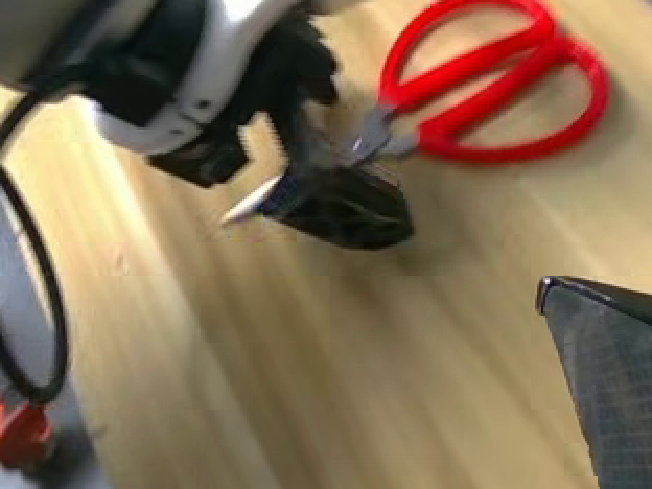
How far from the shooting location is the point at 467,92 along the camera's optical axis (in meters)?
0.359

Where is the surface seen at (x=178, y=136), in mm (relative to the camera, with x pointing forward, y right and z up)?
(248, -45, 33)

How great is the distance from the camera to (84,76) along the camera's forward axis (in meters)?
0.223

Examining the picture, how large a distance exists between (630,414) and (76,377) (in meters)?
0.254

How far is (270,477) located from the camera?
0.288 meters

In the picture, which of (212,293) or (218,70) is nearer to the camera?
(218,70)

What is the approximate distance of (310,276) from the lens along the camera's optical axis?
12.66 inches

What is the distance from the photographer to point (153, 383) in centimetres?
30.6

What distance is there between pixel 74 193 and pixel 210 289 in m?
0.080

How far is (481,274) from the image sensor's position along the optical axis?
0.318 metres

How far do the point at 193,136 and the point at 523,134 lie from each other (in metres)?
0.153

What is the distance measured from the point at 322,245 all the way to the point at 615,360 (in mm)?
235

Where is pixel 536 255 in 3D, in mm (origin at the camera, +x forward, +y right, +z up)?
(321, 76, -4)

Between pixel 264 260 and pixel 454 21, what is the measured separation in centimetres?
14.2

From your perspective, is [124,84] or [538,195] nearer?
[124,84]

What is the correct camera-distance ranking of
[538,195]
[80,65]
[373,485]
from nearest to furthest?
[80,65], [373,485], [538,195]

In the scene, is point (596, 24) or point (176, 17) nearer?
point (176, 17)

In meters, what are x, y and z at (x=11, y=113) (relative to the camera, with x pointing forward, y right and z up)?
(0.241, -0.096, 0.041)

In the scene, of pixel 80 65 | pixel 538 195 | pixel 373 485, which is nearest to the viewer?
pixel 80 65

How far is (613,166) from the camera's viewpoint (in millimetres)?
338

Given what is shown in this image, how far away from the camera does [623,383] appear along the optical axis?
93mm

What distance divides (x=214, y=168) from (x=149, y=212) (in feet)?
0.273

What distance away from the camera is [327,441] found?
293 mm
